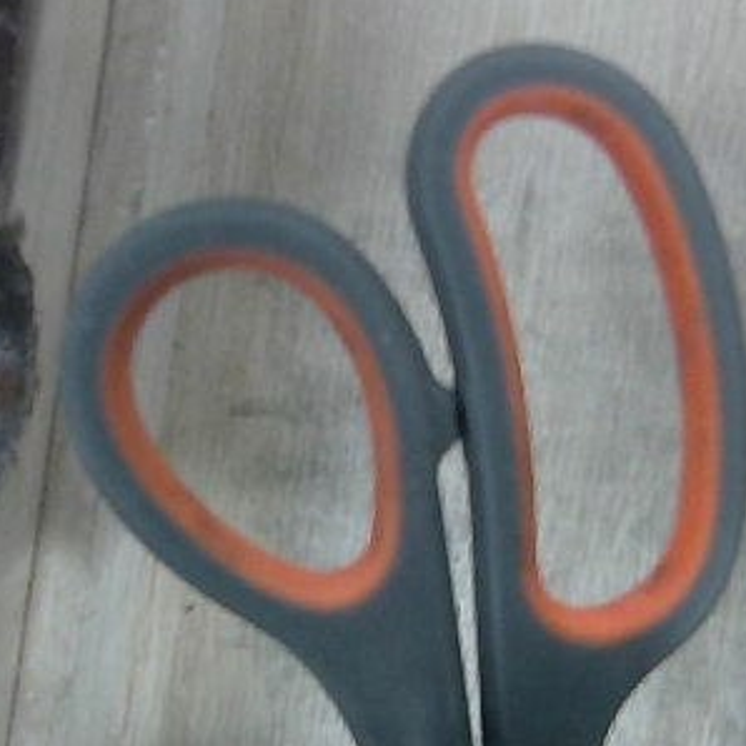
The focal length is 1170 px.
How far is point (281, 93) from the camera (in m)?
0.234
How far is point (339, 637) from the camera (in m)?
0.141
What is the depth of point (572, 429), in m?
0.237
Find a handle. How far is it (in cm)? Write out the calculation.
Pixel: (562, 664)
Edge pixels: (472, 489), (743, 454)
Apparent span = √((743 - 472)² + (489 - 454)²) = 273 px
True span ≈ 3.4 cm
Distance from the camera = focal length × true span / apparent span = 1170 × 3.4 / 273 = 14.6 cm
